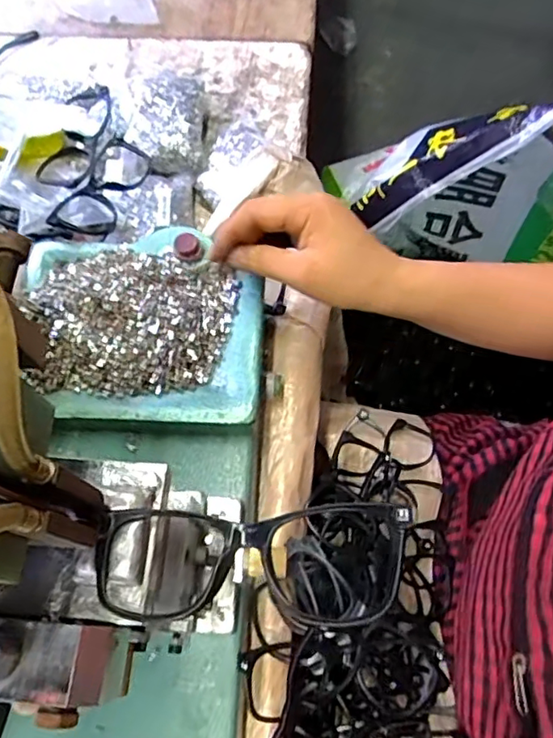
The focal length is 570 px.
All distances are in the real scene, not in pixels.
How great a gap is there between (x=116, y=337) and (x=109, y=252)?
3.17 inches

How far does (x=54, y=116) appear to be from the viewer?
58.7 centimetres

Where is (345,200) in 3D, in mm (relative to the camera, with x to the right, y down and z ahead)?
(89, -217, 734)

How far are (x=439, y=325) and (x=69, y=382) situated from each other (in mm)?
279

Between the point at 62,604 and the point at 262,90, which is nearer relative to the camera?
the point at 62,604

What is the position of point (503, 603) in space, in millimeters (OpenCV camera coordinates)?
(127, 131, 319)

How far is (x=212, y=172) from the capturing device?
58.8 centimetres

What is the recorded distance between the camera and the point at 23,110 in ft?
1.88

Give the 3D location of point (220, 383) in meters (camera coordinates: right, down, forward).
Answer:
(-0.042, 0.011, 0.425)

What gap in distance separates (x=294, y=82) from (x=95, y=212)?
0.35m

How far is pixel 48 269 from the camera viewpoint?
46.5 centimetres

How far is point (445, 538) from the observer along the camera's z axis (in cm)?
47.9

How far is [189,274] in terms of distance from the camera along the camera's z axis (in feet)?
1.50

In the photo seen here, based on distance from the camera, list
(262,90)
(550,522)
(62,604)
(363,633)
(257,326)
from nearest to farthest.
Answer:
(62,604)
(550,522)
(363,633)
(257,326)
(262,90)

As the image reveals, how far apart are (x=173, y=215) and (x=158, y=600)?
364 mm

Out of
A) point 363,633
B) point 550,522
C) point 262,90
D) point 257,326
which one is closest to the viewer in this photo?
point 550,522

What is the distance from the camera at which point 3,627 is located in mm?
243

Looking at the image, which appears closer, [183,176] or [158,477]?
[158,477]

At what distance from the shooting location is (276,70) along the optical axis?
73.1 cm

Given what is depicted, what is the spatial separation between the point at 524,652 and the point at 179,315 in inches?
12.18

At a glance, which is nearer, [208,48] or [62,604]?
[62,604]

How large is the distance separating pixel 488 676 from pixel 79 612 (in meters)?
0.23

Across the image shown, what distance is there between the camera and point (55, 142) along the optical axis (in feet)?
1.89
